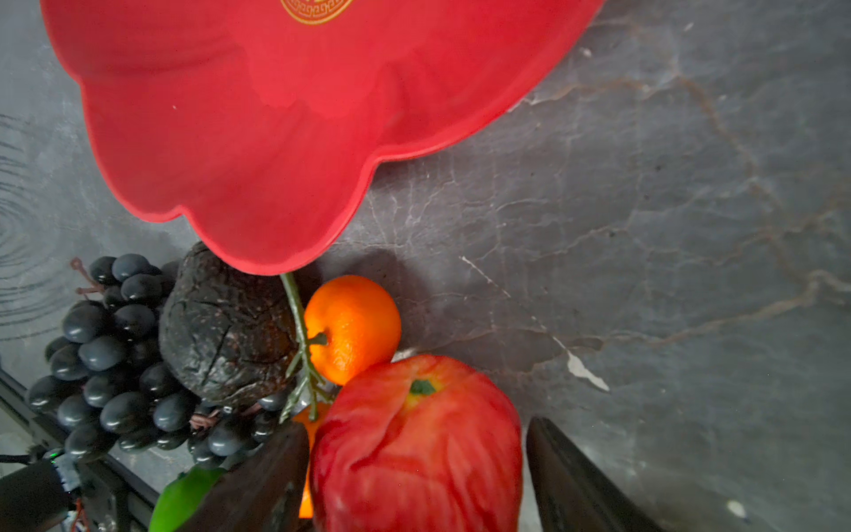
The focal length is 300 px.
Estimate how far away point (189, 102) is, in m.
0.151
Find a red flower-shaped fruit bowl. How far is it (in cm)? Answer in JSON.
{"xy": [231, 138], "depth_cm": 14.7}
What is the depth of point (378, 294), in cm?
12.0
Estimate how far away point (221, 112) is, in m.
0.153
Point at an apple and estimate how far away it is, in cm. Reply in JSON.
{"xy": [415, 459], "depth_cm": 7.3}
